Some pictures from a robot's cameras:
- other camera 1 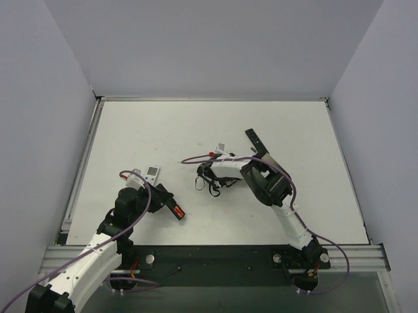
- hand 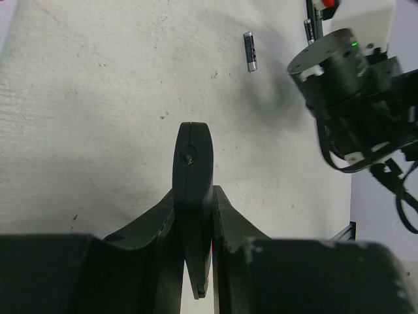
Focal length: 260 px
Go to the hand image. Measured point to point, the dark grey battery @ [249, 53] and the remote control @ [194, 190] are 25.8 cm apart.
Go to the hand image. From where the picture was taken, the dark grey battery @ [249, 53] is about 29.6 cm away.
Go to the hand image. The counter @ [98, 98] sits 16.8 cm from the camera.
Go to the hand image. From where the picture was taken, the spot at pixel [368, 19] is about 22.9 cm away.
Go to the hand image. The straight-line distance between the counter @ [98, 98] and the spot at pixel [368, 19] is 24.1 cm.
